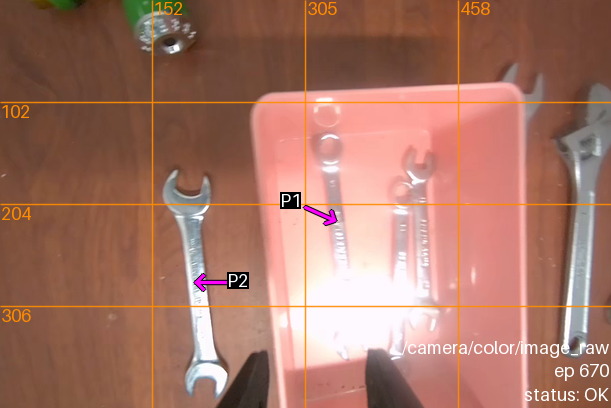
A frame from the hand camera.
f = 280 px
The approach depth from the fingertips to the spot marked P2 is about 10.9 cm.
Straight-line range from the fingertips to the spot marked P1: 14.5 cm.
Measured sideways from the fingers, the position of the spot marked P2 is 10.0 cm left.
